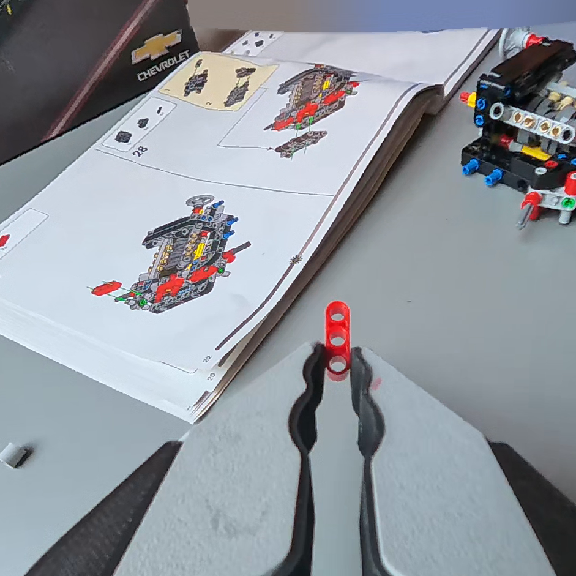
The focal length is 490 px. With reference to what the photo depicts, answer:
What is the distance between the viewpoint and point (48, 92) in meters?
0.39

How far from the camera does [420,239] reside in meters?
0.26

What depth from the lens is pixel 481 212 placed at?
26.5cm

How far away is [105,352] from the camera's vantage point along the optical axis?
24.0 cm

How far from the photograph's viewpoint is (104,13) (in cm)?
39.4

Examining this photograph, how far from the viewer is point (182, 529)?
0.238 feet

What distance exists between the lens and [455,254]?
0.25 m

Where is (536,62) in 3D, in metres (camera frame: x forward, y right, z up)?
(0.261, 0.124, 0.107)

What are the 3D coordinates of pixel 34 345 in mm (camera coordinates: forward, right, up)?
(252, -121, -32)

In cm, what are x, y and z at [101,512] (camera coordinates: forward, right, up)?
(7.8, -3.0, -3.7)

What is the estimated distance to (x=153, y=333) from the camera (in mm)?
241

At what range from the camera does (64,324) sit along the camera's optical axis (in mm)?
258
